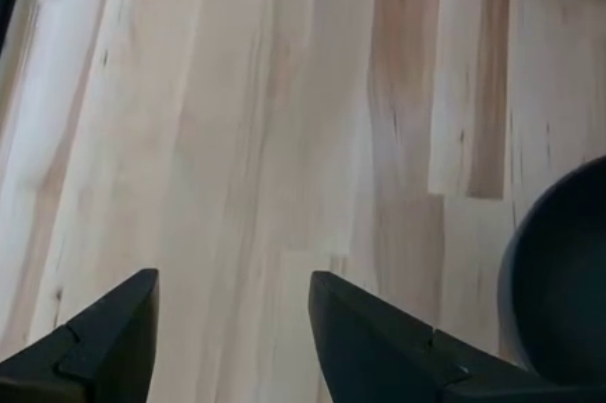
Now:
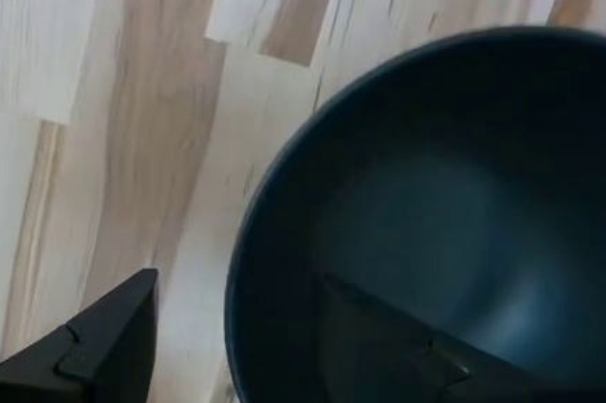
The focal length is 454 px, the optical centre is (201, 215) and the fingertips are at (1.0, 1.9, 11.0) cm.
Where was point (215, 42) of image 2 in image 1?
[435, 196]
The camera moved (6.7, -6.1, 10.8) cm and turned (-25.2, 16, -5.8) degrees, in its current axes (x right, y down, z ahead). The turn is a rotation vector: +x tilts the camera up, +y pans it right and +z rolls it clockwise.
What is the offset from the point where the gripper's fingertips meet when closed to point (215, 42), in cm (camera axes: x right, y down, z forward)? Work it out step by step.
In image 1: (435, 196)
Lens distortion: small
With the camera's turn undone = (435, 196) rotated by (25.2, -16, 5.8) degrees = (317, 10)
Parallax in x = 317 - 215 = 102 px
Pixels from centre = 317 - 201 = 116 px
Depth = (focal length * move right - pixels from centre * move ahead) / parallax = (454 * 6.7 - 116 * 10.8) / 102 = (3041.8 - 1252.8) / 102 = 1789 / 102 = 17.5 cm
Right of the camera = (x - centre x) * depth / focal length = (215 - 201) * 17.5 / 454 = 0.5 cm
Down from the camera = (y - centre y) * depth / focal length = (42 - 215) * 17.5 / 454 = -6.7 cm
Offset = (right, down, depth) - fingertips = (0.5, -6.7, 17.5) - (1.0, 1.9, 11.0) = (-0.5, -8.6, 6.5) cm
Between the fingers? no
